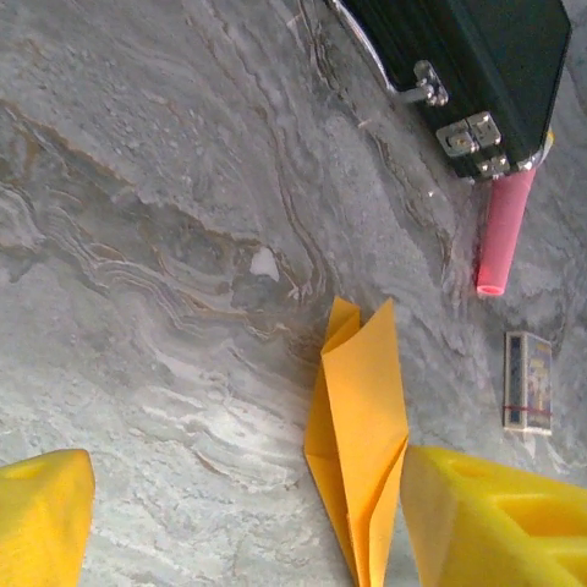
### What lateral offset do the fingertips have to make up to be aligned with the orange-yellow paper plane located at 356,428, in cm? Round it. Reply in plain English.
The lateral shift required before the jaws line up with the orange-yellow paper plane located at 356,428 is 7 centimeters to the right.

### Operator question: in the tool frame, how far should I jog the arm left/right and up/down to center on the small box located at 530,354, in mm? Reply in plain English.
In the gripper's own frame, pointing the fingers straight at the small box located at 530,354 calls for a shift of 263 millimeters to the right and 166 millimeters down.

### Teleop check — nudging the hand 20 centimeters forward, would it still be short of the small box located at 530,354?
yes

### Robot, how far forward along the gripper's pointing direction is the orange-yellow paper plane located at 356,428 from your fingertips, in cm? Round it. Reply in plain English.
Looking down the gripper's axis, the fingertips are behind the orange-yellow paper plane located at 356,428 by 15 centimeters.

